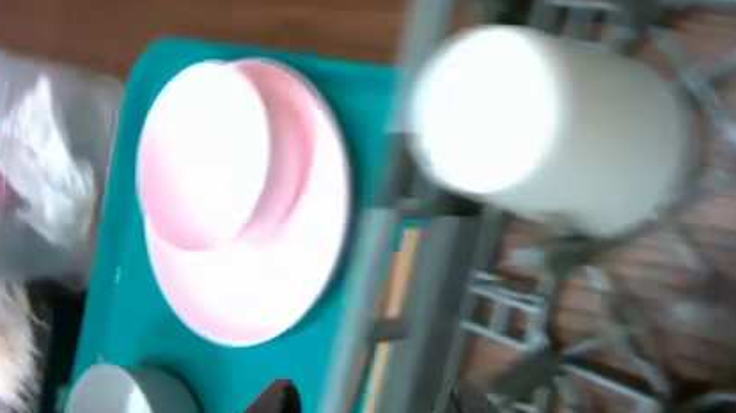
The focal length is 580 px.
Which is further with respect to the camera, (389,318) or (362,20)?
(362,20)

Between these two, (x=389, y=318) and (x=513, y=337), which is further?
(x=513, y=337)

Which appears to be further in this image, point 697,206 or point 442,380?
point 442,380

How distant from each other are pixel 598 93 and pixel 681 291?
0.115 meters

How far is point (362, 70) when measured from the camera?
0.339m

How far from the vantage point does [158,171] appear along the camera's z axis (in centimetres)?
38.4

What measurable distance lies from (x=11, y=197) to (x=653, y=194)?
0.511 meters

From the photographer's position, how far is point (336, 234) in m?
0.327

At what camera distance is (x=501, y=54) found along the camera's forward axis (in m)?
0.177

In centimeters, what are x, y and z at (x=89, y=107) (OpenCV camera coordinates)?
(-23.7, -8.5, 48.8)

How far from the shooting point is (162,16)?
0.471 meters

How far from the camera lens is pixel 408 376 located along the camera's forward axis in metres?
0.262

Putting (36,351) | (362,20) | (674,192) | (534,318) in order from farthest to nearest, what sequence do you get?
(36,351)
(362,20)
(534,318)
(674,192)

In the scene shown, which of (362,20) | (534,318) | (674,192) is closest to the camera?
(674,192)

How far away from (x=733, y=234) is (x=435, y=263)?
0.406 ft

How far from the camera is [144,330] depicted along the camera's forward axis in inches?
18.07

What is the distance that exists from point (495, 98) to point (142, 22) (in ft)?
1.325

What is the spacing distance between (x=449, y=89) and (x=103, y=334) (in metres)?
0.417

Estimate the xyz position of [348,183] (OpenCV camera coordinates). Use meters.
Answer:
(-0.011, -0.013, 0.326)

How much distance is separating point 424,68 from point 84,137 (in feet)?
1.255

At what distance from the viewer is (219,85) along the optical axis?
14.05 inches

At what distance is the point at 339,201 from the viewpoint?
1.062ft

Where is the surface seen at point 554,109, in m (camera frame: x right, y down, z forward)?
(0.054, -0.029, 0.167)
